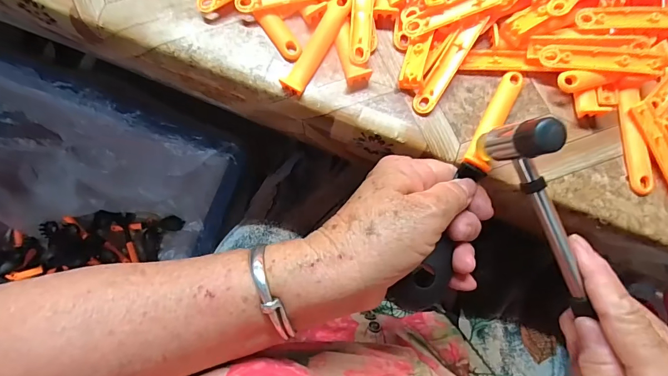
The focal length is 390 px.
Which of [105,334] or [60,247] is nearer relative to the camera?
[105,334]

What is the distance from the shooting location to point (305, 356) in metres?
0.264

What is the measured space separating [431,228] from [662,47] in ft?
0.685

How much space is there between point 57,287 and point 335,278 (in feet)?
0.459

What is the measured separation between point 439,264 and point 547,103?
0.134m

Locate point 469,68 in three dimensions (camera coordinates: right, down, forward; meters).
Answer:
(0.091, -0.081, 0.266)

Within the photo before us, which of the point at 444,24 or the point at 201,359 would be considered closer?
the point at 201,359

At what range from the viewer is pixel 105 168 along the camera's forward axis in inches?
26.04

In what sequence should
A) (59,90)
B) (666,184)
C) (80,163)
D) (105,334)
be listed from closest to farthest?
1. (105,334)
2. (666,184)
3. (59,90)
4. (80,163)

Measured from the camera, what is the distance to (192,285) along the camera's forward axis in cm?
19.4

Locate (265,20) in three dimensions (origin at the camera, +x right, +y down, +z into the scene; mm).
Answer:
(-47, -114, 267)

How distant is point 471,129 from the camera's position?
10.24 inches

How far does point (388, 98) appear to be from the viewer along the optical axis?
0.861 ft

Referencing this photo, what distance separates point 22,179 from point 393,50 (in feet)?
2.669

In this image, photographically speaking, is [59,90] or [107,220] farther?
[107,220]

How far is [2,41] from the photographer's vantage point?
20.42 inches

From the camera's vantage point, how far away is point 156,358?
19.0 cm

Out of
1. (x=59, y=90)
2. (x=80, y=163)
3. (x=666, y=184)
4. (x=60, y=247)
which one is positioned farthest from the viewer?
(x=60, y=247)

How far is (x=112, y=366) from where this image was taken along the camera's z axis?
0.603 ft

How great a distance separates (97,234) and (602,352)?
0.943 metres

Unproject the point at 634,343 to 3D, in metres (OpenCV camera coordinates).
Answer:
(0.145, 0.075, 0.188)

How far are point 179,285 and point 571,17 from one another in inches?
11.61

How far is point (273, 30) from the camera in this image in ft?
0.875
